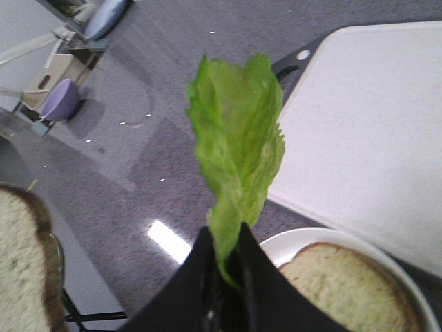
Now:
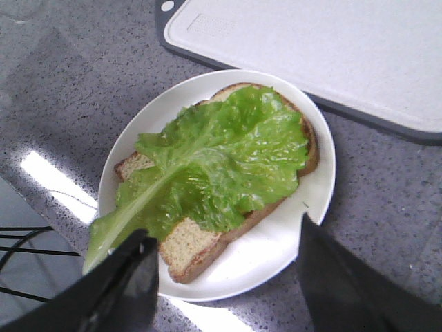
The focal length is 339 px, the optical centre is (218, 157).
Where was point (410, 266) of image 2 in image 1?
out of view
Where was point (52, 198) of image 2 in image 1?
out of view
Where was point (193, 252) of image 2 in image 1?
out of view
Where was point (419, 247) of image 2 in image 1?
out of view
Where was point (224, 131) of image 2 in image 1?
hidden
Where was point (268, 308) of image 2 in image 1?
out of view
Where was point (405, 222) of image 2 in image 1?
out of view
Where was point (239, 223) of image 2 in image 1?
out of view
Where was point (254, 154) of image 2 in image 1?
out of view
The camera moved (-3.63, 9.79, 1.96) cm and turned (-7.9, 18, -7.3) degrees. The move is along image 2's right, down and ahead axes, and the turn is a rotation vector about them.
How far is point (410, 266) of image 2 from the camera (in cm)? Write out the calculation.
In image 1: out of view, so can't triangulate
Estimated depth ≈ 20.0 cm
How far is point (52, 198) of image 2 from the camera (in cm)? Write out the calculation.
In image 1: out of view, so can't triangulate
Estimated depth ≈ 32.0 cm
